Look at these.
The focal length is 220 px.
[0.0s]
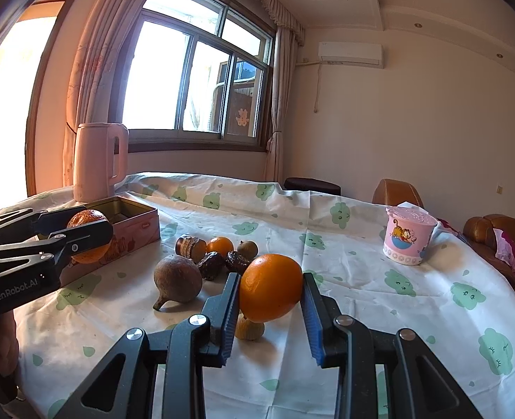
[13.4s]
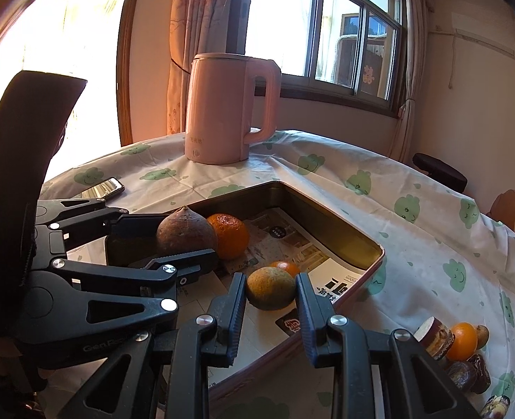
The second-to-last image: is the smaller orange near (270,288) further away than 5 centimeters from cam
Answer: Yes.
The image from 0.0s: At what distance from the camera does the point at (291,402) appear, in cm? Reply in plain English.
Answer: 10 centimeters.
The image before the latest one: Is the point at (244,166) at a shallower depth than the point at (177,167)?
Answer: No.
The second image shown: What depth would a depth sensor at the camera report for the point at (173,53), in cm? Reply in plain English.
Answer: About 73 centimeters from the camera.
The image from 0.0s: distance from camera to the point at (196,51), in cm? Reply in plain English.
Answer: 142 centimeters.
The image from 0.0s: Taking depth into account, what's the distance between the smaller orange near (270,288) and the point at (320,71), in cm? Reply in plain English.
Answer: I get 288 centimeters.
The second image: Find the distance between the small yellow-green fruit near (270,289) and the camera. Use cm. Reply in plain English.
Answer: I'd say 10 centimeters.
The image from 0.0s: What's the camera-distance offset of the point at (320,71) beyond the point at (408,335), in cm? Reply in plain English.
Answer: My estimate is 218 centimeters.
